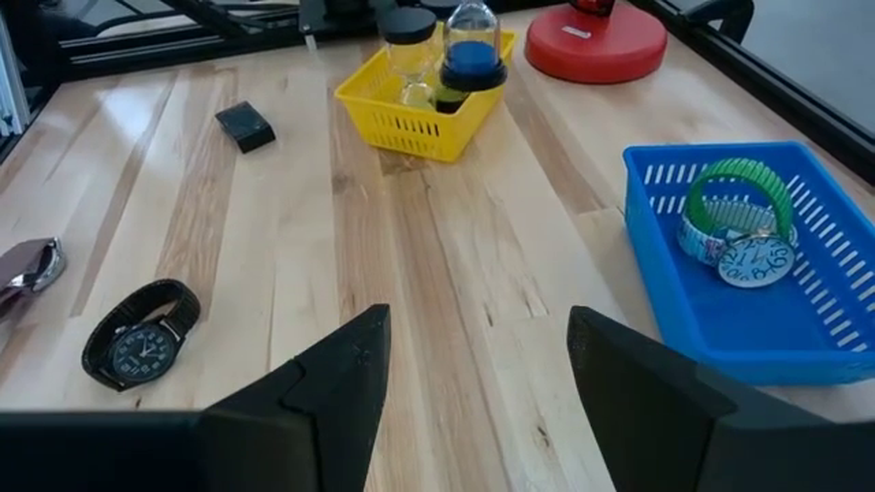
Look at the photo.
Someone sees this photo directly on a screen. Which half, right or left, should they look at to find the part of the blue basket at <785, 334>?
Answer: right
For a person standing where the camera is and facing the same way, which hand, right or left, is farther from the green-banded watch at <736, 234>?
Answer: left
If we cropped this photo down to only its left half, would the part of the blue basket at <785, 334> still be in it?
Answer: no
If the green-banded watch at <736, 234> were stacked directly on top of the small hourglass at <408, 22>, which way would the green-banded watch at <736, 234> have to shift sideways in the image: left or right?
Answer: left
Going straight to the black wristwatch at <134, 343> from the small hourglass at <408, 22>, does the wrist move toward the image's right or left side?
Answer: left
